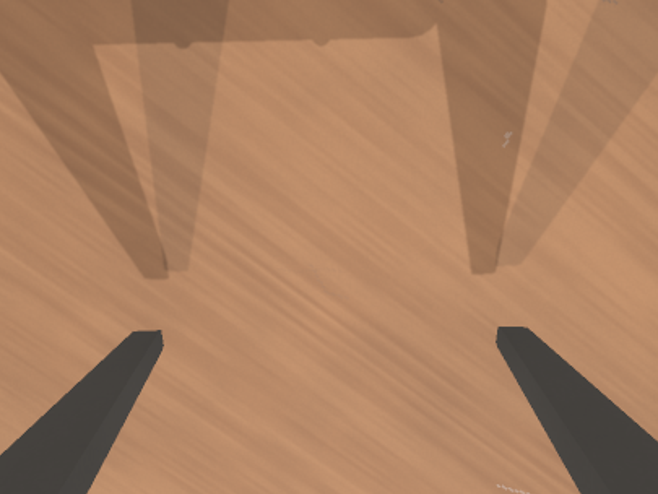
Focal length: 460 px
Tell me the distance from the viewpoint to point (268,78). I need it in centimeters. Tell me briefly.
The depth of point (268,78) is 12.1 cm.
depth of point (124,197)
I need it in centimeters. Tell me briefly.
Relative to the camera, point (124,197) sits at a depth of 12.9 cm.
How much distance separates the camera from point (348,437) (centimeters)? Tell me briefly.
Point (348,437) appears at a camera distance of 14.8 cm.
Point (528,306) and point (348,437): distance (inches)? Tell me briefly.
Between point (528,306) and point (348,437), the distance is 2.7 in.
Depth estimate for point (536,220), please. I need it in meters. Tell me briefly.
Seen from the camera, point (536,220) lies at a depth of 0.131 m.
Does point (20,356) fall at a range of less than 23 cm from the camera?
yes
